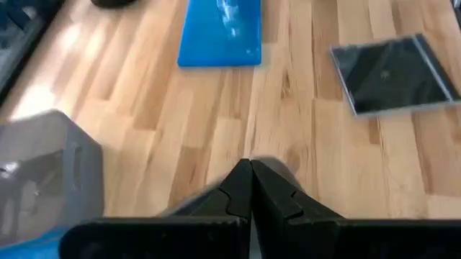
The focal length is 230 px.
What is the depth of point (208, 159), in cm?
31.8
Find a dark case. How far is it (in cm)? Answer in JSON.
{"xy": [392, 74], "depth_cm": 34.5}
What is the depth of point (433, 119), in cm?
31.3
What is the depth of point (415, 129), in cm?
30.9
